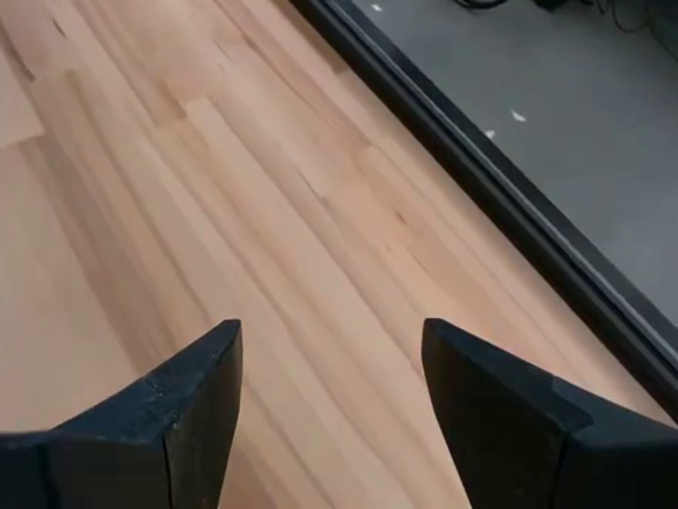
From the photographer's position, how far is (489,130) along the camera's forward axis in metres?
1.74

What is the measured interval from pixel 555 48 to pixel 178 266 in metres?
2.25

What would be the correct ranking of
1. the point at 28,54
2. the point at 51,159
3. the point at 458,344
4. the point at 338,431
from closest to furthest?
the point at 458,344 < the point at 338,431 < the point at 51,159 < the point at 28,54

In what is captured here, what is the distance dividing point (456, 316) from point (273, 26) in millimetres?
302

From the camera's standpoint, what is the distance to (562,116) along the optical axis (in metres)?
1.88

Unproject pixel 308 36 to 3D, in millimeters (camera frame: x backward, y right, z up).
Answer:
(-420, -29, 201)

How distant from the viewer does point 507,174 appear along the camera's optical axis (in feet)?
1.24

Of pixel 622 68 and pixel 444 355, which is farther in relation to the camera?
pixel 622 68

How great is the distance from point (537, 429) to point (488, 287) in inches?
11.20

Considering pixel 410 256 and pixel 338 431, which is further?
pixel 410 256

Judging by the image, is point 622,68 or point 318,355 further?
point 622,68

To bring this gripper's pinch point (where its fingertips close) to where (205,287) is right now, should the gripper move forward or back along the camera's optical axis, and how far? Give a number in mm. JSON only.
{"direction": "forward", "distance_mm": 175}

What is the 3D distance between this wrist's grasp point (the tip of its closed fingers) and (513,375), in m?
0.04

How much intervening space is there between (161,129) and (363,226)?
0.549ft

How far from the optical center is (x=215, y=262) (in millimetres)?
295

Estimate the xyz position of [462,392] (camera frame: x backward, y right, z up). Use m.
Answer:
(-0.089, 0.023, -0.026)

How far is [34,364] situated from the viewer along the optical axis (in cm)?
23.8

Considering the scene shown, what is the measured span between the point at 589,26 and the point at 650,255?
1.19m

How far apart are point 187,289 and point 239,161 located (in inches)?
4.26

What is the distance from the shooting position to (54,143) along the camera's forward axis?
30.4 centimetres

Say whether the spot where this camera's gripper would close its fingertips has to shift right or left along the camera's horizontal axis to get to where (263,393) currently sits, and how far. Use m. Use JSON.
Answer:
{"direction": "left", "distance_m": 0.044}

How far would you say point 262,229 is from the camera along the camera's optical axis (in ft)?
1.03

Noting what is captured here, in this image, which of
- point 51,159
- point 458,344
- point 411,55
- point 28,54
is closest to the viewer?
point 458,344

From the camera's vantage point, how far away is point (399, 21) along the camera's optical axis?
190.1 centimetres

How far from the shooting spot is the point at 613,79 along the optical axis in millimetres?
2072

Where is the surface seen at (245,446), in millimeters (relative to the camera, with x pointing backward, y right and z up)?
(-249, -53, -107)

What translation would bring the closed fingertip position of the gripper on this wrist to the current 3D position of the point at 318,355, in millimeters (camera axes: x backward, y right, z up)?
(-174, -13, -43)
